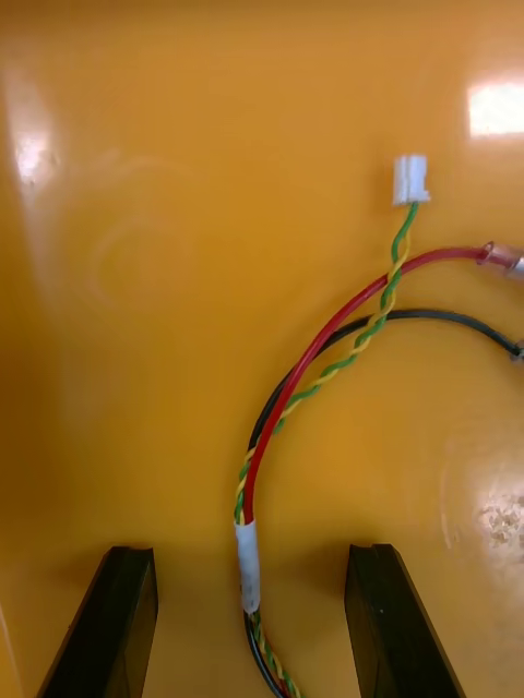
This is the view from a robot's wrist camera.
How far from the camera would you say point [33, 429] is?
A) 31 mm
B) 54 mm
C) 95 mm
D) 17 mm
C)
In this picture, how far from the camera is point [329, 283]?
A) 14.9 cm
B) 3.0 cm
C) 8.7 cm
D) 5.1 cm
C)
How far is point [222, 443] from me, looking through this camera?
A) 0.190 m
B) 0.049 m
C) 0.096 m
C)
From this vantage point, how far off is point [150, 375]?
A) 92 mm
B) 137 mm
A)
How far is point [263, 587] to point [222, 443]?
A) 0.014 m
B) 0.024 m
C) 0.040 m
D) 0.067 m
C)
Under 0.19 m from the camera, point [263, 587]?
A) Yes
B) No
A)
